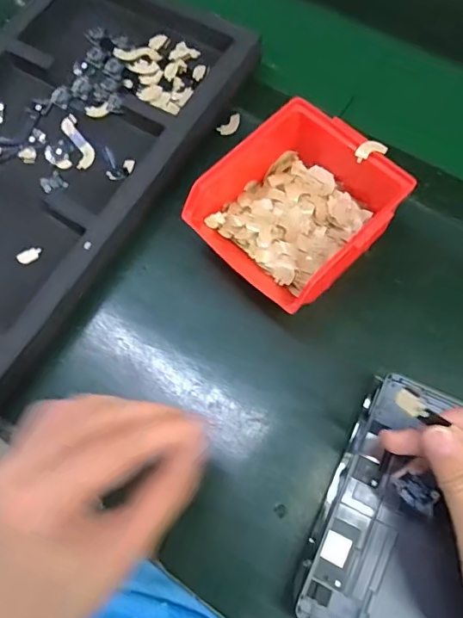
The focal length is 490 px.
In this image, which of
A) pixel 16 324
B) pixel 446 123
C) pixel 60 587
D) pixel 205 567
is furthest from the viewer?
pixel 446 123

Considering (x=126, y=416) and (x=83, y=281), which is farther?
(x=83, y=281)

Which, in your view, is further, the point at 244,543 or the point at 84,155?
the point at 84,155

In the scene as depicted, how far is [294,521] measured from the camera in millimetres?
334

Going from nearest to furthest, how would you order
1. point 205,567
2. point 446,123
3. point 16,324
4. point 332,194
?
point 205,567 → point 16,324 → point 332,194 → point 446,123

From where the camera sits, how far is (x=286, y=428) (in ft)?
1.18

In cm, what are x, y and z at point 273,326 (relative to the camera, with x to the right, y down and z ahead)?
(3.4, 1.4, 39.3)

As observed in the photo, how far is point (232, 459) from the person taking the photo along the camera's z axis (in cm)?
35.0

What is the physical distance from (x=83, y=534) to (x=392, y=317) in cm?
28.3

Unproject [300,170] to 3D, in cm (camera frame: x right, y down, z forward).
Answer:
(5.9, -11.8, 41.7)

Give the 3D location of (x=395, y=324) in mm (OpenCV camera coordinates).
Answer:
(134, 12, 398)

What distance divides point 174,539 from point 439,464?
180 mm

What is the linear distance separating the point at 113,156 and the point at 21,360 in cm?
19.6

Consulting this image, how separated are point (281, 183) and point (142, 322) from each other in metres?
0.17

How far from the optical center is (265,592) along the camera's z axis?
1.046ft

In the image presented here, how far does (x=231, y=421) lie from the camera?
35.9 centimetres

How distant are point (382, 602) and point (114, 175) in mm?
378

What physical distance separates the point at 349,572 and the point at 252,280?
208 millimetres

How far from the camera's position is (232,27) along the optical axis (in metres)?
0.44

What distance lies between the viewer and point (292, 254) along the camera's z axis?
39.5cm

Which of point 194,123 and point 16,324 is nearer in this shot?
point 16,324

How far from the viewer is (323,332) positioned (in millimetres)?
390

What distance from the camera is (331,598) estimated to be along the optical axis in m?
0.30
